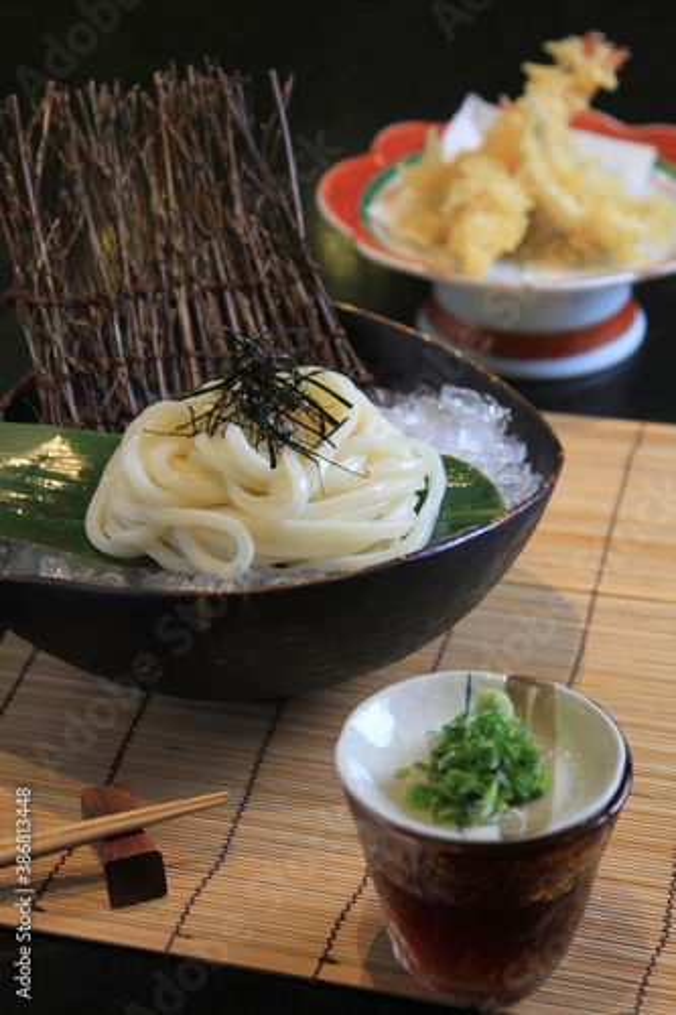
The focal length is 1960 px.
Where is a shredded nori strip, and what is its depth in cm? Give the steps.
Position in the image: (266, 402)
Edge pixels: (187, 392), (344, 421)
Size in the image = √((344 - 187)² + (421 - 392)²) = 160 px
True size ≈ 5.5 cm
Distance from the camera = focal length × true size / size in the image = 1960 × 5.5 / 160 = 67.4 cm
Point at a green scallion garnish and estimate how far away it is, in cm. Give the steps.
Position in the image: (480, 766)
Edge pixels: (417, 808), (526, 725)
Size in the image = √((526 - 417)² + (808 - 725)²) = 137 px
True size ≈ 4.0 cm
Distance from the camera = focal length × true size / size in the image = 1960 × 4.0 / 137 = 57.2 cm
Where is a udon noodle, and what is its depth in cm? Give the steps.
Position in the image: (264, 490)
Edge pixels: (94, 498), (443, 482)
Size in the image = √((443 - 94)² + (498 - 482)²) = 349 px
True size ≈ 11.9 cm
Distance from the camera = focal length × true size / size in the image = 1960 × 11.9 / 349 = 66.8 cm
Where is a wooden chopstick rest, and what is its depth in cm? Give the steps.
Position in the image: (124, 849)
Edge pixels: (102, 786), (145, 900)
Size in the image = √((145 - 102)² + (900 - 786)²) = 122 px
True size ≈ 3.9 cm
Distance from the camera = focal length × true size / size in the image = 1960 × 3.9 / 122 = 62.7 cm
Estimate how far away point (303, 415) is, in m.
0.69
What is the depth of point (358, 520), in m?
0.67
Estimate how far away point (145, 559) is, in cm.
67.3
